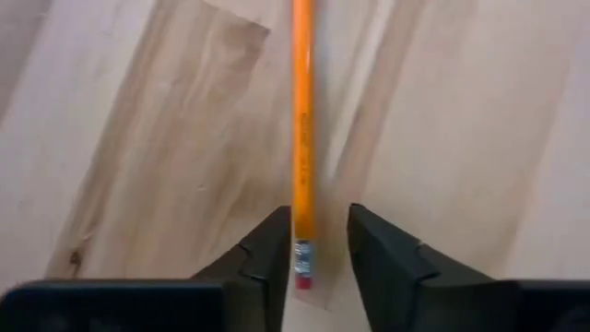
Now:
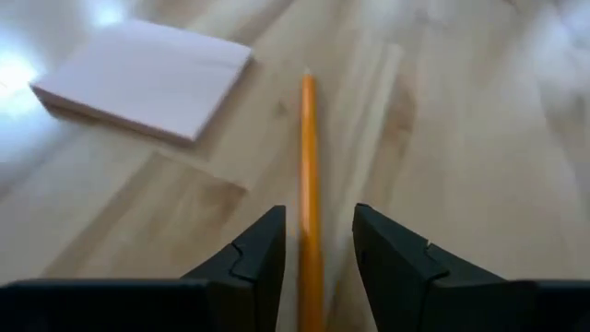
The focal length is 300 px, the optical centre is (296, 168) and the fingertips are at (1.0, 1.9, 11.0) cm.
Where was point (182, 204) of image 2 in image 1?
[207, 46]
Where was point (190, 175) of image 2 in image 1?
[209, 13]
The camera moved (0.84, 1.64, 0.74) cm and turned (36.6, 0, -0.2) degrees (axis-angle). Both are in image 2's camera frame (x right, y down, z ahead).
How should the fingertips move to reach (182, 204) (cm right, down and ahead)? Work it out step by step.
In image 1: (207, 46)
Lens distortion: small
Without the rotation = (207, 46) rotated by (-36.6, 0, 0.2) degrees = (211, 245)
Disparity in y = 245 - 204 = 41 px
Pixels from centre = 245 - 168 = 77 px
Depth = (focal length * move down - pixels from centre * move ahead) / disparity = (300 * 1.64 - 77 * 0.74) / 41 = (492 - 56.98) / 41 = 435.02 / 41 = 10.6 cm
Right of the camera = (x - centre x) * depth / focal length = (182 - 296) * 10.6 / 300 = -4.0 cm
Down from the camera = (y - centre y) * depth / focal length = (204 - 168) * 10.6 / 300 = 1.3 cm
From the fingertips = (right, down, depth) - fingertips = (-4.0, 1.3, 10.6) - (1.0, 1.9, 11.0) = (-5.0, -0.6, -0.4) cm
Would the fingertips close on that exact spot? no
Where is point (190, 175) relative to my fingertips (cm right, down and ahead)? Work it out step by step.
In image 1: (209, 13)
Lens distortion: small
Without the rotation = (209, 13) rotated by (-36.6, 0, 0.2) degrees = (218, 217)
Disparity in y = 217 - 175 = 42 px
Pixels from centre = 217 - 168 = 49 px
Depth = (focal length * move down - pixels from centre * move ahead) / disparity = (300 * 1.64 - 49 * 0.74) / 42 = (492 - 36.26) / 42 = 455.74 / 42 = 10.9 cm
Right of the camera = (x - centre x) * depth / focal length = (190 - 296) * 10.9 / 300 = -3.9 cm
Down from the camera = (y - centre y) * depth / focal length = (175 - 168) * 10.9 / 300 = 0.3 cm
From the fingertips = (right, down, depth) - fingertips = (-3.9, 0.3, 10.9) - (1.0, 1.9, 11.0) = (-4.9, -1.6, -0.1) cm
Would the fingertips close on that exact spot? maybe
